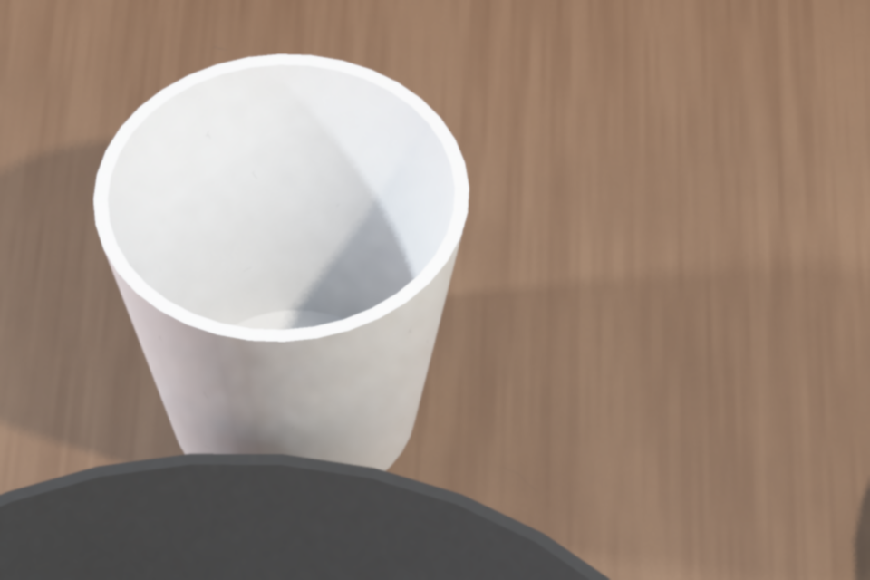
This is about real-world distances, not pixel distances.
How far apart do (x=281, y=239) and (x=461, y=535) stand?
10.6cm

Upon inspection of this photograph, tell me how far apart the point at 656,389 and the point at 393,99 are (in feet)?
0.338

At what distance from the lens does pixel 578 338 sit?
36.40 inches

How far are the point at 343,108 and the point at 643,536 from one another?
123 mm

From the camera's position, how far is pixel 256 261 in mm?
913

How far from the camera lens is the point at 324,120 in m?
0.884

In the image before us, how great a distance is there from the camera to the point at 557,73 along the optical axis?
38.54 inches

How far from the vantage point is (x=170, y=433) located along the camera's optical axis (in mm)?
907

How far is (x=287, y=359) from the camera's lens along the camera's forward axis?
831mm

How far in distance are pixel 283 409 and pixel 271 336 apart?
32mm

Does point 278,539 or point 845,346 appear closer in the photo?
point 278,539

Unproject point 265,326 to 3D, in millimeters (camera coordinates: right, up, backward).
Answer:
(-41, -9, -922)

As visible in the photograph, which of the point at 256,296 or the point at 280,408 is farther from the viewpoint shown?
the point at 256,296

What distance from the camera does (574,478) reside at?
0.898m

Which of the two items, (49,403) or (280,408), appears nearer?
(280,408)

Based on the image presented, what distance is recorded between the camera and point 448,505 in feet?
2.753

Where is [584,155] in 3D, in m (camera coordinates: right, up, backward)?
(0.038, 0.034, -0.961)

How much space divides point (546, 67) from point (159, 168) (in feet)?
0.468

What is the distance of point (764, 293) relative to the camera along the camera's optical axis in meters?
0.933

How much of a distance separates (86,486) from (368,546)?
6.5cm

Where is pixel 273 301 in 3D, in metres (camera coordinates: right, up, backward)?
(-0.040, -0.003, -0.923)
